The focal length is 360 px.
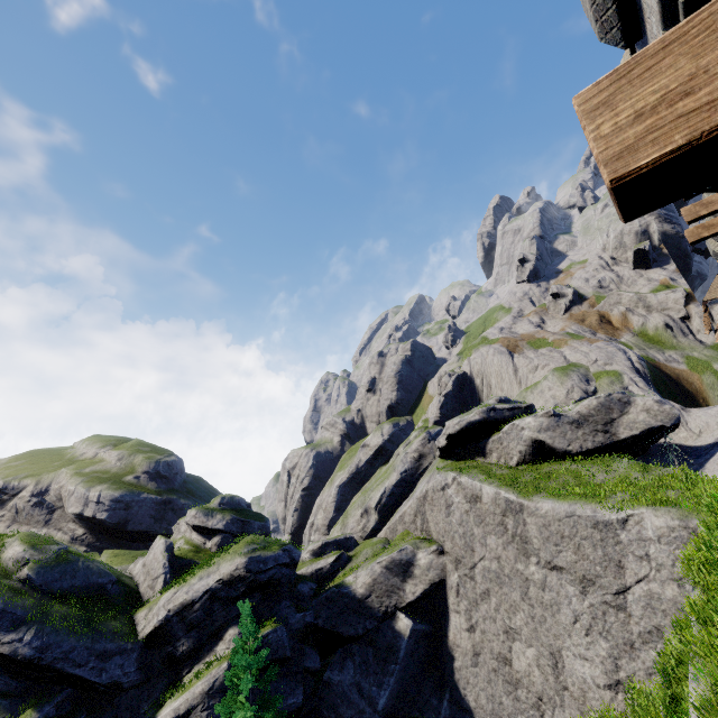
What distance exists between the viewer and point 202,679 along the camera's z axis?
23.2 m

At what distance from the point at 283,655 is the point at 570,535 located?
20.7m

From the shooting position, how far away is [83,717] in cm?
2392

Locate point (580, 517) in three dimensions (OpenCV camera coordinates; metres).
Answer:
(12.69, 9.09, 20.56)

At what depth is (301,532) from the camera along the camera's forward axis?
66.1m

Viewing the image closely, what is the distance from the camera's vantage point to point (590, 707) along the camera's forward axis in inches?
748

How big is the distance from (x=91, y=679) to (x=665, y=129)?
36106 millimetres

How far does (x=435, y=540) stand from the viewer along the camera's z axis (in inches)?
1252

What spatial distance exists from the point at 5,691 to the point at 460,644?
31714 millimetres

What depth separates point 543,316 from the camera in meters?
70.4

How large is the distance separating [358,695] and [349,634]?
152 inches

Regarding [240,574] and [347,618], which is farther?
[347,618]

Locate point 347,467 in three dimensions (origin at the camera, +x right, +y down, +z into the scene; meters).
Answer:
(-2.12, 19.49, 64.62)

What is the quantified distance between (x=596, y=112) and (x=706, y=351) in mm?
66920

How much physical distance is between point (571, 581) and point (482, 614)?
29.3 feet

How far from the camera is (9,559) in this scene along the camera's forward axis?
26859mm

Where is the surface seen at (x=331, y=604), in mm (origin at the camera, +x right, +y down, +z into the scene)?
(-2259, 20143, 29500)

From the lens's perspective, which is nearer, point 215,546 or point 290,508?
point 215,546

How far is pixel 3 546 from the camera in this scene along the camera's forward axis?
92.4ft

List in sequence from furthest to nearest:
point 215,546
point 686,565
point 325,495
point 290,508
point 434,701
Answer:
point 290,508
point 325,495
point 215,546
point 434,701
point 686,565

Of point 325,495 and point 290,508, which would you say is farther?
point 290,508

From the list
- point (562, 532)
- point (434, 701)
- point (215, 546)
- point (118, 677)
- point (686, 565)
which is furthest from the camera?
point (215, 546)

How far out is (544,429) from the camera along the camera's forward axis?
98.0 ft
